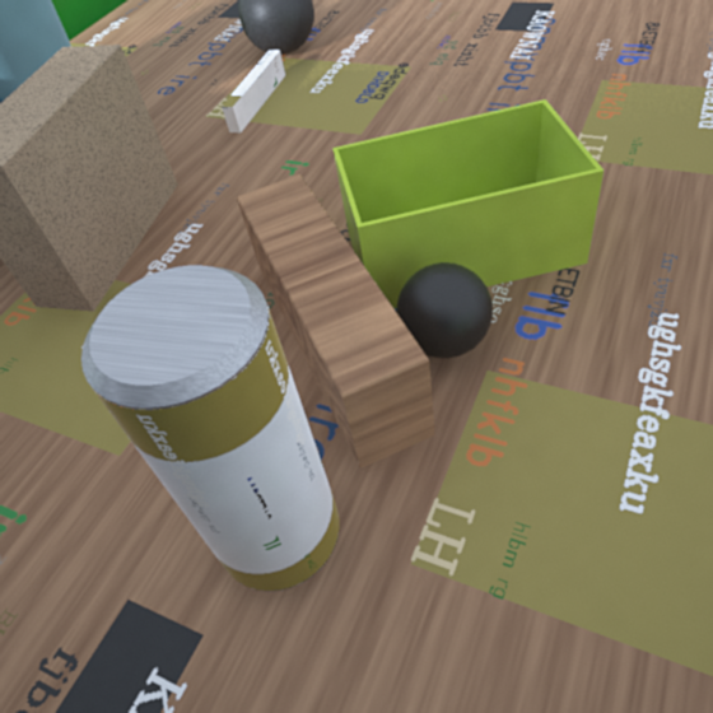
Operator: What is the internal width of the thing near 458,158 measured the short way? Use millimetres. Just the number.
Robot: 70
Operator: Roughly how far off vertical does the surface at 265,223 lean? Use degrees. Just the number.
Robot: 90
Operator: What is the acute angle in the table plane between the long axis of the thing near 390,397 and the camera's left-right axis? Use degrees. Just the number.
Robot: 67
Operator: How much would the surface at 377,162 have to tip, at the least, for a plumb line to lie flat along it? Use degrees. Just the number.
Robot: 0
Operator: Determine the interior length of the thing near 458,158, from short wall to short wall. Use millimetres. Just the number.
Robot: 119
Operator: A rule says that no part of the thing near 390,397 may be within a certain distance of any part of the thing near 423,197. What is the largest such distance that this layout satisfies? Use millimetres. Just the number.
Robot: 7
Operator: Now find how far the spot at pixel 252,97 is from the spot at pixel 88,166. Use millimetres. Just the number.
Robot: 187
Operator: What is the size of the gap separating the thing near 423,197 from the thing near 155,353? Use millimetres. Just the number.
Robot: 108
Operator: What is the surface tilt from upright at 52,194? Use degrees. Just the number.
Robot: 0
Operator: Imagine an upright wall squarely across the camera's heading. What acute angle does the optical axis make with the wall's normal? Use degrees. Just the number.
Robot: 49
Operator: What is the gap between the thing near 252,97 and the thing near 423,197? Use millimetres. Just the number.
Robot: 165
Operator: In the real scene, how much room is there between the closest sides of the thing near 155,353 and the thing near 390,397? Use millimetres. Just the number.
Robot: 19
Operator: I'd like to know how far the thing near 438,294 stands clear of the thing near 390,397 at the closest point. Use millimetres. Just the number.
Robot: 8
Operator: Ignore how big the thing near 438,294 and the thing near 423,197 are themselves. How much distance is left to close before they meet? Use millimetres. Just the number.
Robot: 9
